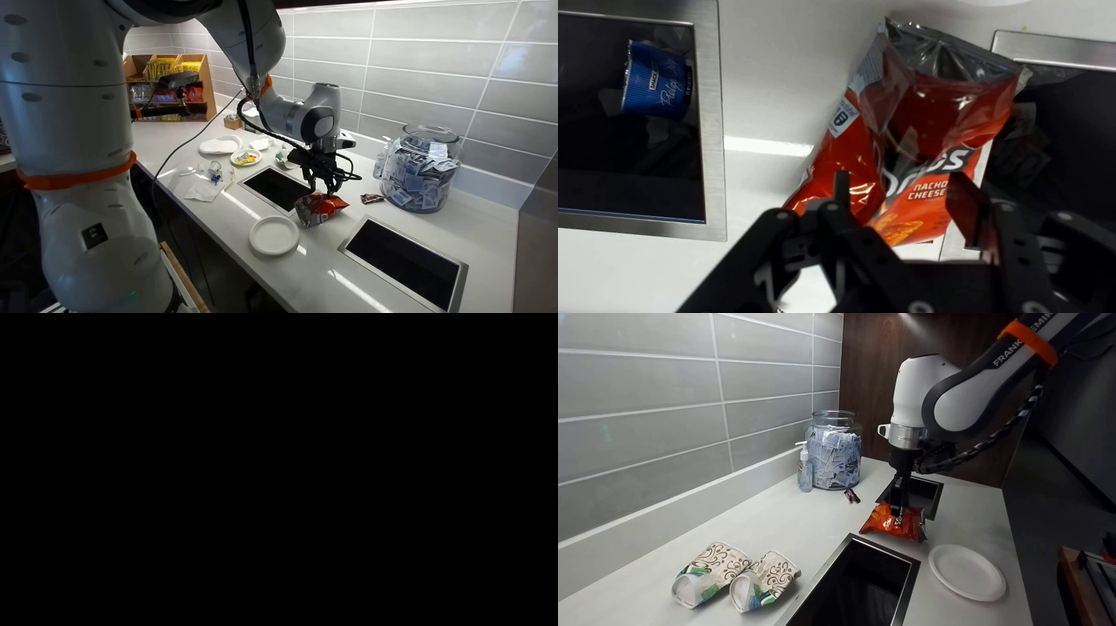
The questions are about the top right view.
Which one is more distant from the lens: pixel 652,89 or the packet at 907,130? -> Pixel 652,89
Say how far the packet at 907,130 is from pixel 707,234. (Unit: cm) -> 20.3 cm
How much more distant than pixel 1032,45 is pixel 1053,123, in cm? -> 34.1 cm
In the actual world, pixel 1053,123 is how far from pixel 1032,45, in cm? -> 41.9 cm
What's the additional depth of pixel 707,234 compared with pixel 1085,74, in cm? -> 4.3 cm
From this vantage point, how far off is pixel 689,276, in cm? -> 28.8 cm
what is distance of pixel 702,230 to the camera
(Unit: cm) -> 26.8 cm
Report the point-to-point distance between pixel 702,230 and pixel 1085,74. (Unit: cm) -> 31.6 cm
